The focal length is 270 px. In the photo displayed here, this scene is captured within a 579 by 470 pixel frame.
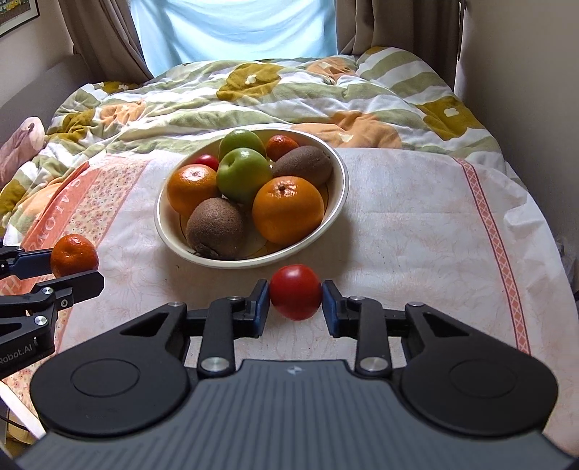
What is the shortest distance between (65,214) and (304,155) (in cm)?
38.6

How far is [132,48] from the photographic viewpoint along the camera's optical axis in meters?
1.108

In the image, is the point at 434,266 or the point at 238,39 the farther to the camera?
the point at 238,39

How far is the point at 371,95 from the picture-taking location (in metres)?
0.729

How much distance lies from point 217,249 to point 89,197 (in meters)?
0.298

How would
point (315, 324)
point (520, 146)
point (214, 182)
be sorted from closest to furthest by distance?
point (315, 324)
point (214, 182)
point (520, 146)

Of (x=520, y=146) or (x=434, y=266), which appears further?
(x=520, y=146)

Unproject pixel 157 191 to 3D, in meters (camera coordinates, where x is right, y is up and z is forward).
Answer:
(-0.180, 0.043, 0.325)

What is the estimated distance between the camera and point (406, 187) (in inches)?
11.31

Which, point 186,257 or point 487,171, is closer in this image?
point 186,257

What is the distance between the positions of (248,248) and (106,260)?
0.177m

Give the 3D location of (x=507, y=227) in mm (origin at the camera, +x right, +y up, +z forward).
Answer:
(240, -4, 232)

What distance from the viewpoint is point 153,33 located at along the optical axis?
3.784 feet

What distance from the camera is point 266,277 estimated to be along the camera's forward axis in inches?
9.08

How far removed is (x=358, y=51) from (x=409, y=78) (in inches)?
13.90

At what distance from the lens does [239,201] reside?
9.71 inches

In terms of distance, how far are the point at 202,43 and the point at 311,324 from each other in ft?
5.277

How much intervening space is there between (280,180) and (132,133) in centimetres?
84.9

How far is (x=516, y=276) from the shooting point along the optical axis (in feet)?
0.650

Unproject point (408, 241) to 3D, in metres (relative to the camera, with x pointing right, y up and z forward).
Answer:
(0.109, -0.017, 0.242)

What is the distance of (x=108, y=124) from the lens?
2.850ft

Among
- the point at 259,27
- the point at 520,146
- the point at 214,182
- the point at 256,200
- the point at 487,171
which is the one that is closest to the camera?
the point at 256,200

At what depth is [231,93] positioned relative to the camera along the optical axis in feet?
2.808
